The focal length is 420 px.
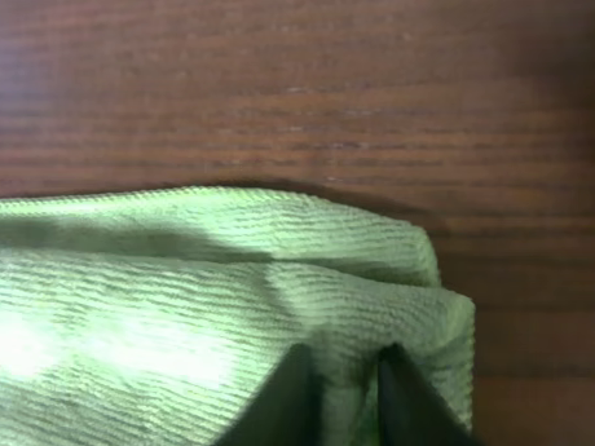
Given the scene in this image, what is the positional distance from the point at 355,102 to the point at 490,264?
6.3cm

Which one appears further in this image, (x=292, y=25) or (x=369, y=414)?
(x=292, y=25)

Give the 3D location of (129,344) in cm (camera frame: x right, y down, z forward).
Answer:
(-4.3, 3.1, 11.3)

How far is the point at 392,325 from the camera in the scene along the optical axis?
0.09m

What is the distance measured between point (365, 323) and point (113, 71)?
5.15 inches

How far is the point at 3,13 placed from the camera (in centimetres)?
18.1

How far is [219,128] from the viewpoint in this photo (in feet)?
0.46

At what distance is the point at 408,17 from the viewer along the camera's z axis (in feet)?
0.43

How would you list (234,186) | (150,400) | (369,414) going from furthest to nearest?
(234,186) > (150,400) > (369,414)

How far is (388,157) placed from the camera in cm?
12.2

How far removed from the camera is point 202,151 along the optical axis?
0.461ft

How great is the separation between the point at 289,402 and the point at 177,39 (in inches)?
5.28

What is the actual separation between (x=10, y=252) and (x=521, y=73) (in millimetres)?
163

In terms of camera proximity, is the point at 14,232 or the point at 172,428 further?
the point at 14,232

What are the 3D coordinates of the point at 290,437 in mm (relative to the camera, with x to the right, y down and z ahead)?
(-1, 34, 66)

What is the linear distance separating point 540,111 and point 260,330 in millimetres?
97

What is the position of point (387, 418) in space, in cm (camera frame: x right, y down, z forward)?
(1.8, 3.8, 8.0)

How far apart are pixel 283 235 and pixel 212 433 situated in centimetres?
5.2

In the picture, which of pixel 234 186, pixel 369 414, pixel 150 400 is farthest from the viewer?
pixel 234 186

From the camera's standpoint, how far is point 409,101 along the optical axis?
0.408 ft

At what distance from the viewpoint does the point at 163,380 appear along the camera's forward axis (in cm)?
11.2

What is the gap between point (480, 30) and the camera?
0.12 m
